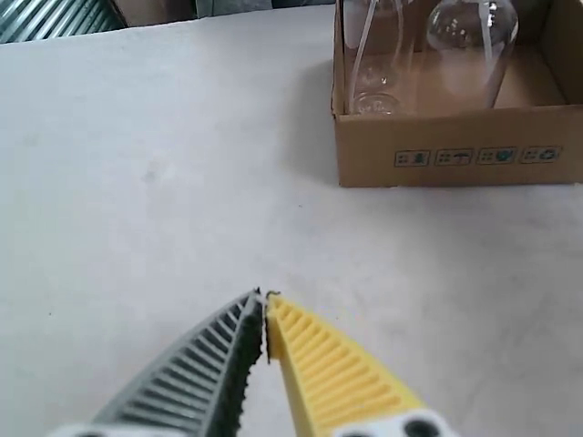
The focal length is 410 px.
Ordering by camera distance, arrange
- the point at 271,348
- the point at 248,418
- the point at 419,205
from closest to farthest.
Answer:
1. the point at 271,348
2. the point at 248,418
3. the point at 419,205

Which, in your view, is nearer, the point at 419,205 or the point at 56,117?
the point at 419,205

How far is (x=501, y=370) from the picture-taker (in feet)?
0.60

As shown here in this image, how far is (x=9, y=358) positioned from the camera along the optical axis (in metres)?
0.21

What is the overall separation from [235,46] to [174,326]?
27.7cm

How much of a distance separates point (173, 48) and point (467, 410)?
1.249 ft

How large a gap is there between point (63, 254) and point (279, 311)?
188mm

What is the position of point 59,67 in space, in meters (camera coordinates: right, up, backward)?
(-0.225, 0.147, -0.400)

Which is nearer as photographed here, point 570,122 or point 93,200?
point 570,122

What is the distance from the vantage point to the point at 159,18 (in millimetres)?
1014

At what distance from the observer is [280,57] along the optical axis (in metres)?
0.37

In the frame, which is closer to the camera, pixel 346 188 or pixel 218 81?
pixel 346 188

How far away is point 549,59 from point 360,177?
189 millimetres

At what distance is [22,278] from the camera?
245 mm

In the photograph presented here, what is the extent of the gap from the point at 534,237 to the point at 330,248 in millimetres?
110

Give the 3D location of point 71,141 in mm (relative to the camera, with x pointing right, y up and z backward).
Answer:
(-173, 61, -323)

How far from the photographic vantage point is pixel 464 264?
0.716 ft

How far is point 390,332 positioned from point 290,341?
103 mm

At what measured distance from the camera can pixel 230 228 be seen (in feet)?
0.82

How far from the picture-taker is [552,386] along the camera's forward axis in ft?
0.58

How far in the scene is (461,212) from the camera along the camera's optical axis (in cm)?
23.9

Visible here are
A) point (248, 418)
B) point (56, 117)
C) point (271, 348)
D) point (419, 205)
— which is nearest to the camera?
point (271, 348)

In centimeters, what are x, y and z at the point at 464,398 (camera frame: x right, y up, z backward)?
(7.4, -7.7, -17.8)
